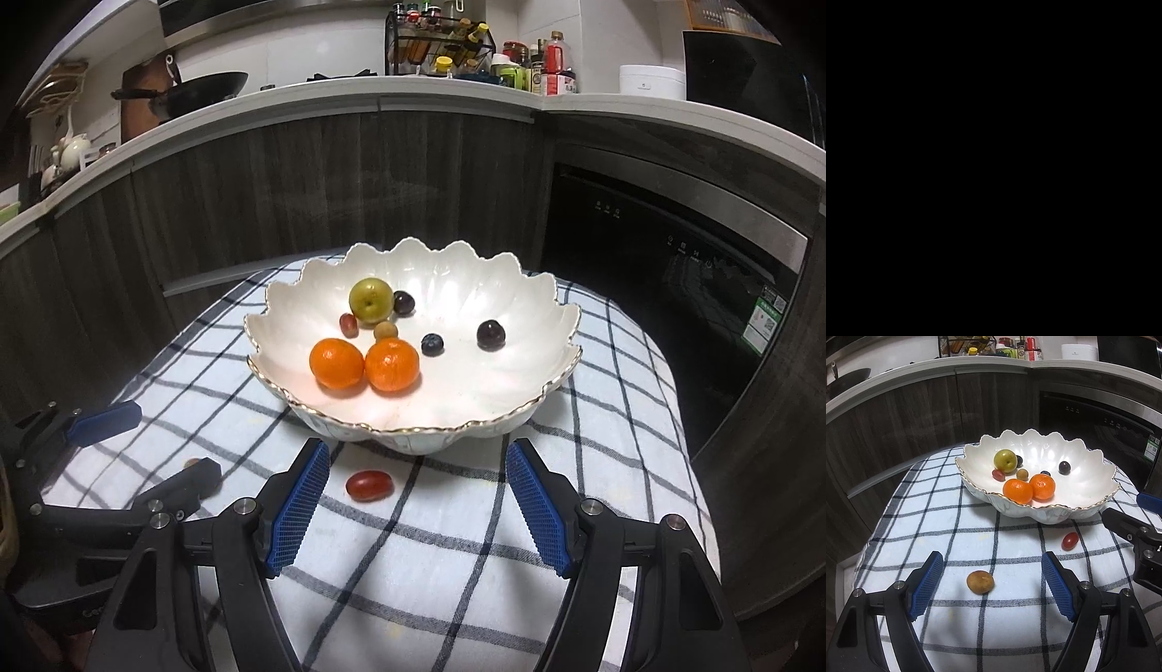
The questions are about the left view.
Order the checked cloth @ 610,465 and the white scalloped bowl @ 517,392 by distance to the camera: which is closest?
checked cloth
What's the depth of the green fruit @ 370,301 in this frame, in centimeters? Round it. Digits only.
32
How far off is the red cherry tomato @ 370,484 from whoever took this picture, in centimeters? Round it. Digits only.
19
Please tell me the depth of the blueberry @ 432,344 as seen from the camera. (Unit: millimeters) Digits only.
294
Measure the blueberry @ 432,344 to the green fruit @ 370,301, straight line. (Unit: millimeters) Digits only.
79
